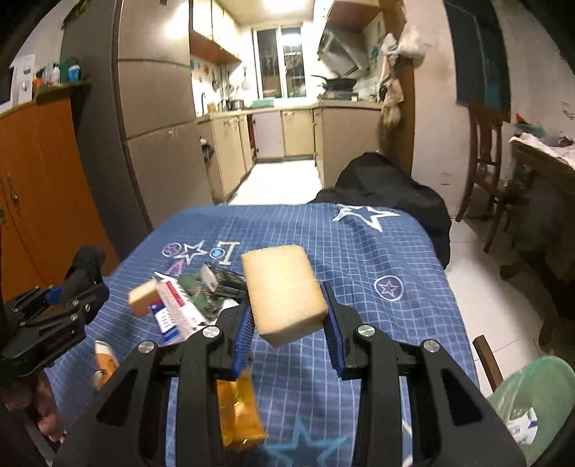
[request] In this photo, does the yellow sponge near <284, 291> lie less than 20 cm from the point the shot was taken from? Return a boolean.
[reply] True
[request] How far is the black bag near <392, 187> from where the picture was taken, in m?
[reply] 1.105 m.
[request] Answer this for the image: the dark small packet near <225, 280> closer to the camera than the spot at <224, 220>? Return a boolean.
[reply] True
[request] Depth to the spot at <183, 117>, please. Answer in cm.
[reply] 92.9 cm.
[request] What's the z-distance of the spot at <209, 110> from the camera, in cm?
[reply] 230.8 cm.
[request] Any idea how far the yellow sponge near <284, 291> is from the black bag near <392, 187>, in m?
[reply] 1.199 m.
